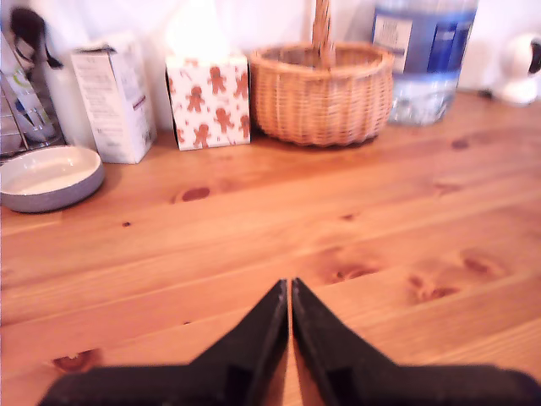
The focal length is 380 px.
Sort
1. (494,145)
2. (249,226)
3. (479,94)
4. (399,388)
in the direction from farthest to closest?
(479,94) → (494,145) → (249,226) → (399,388)

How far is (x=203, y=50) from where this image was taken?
0.57m

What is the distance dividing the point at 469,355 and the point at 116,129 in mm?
473

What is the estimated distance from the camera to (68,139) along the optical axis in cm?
52.7

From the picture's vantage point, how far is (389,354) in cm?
28.8

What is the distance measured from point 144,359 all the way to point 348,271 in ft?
0.63

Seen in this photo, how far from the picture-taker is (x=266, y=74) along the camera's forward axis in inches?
20.76

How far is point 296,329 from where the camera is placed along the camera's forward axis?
0.369ft

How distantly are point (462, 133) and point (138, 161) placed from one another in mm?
508

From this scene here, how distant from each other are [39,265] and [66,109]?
0.740ft

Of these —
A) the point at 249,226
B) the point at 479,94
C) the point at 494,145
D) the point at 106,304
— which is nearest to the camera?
the point at 106,304

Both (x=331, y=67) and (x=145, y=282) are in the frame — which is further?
(x=331, y=67)

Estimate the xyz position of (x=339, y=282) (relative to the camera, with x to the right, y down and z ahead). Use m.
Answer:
(0.058, 0.069, 0.350)

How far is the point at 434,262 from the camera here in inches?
14.60

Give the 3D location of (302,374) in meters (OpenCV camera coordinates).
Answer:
(0.007, 0.047, 0.109)

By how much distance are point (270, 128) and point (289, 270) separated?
0.915 feet

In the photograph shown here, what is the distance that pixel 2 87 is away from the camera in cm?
46.4

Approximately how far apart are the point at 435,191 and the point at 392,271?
0.549 ft

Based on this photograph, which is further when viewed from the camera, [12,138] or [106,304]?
[12,138]

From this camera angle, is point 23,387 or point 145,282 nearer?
point 23,387

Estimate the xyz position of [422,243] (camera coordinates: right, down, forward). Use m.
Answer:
(0.150, 0.037, 0.394)

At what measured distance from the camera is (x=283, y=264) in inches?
14.61

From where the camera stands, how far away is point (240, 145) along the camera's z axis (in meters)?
0.59
